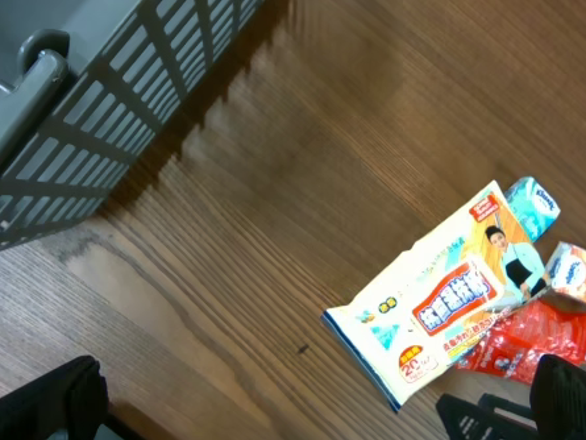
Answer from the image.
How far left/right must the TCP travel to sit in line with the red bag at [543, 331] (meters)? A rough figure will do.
right by 0.23m
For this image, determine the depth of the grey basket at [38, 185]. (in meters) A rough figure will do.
0.23m
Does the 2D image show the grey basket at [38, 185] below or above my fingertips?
above
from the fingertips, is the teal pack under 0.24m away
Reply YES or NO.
NO
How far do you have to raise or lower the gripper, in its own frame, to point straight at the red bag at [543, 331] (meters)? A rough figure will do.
down by 0.22m
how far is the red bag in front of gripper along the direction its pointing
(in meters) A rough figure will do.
0.28m
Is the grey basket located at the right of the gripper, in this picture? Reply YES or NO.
NO
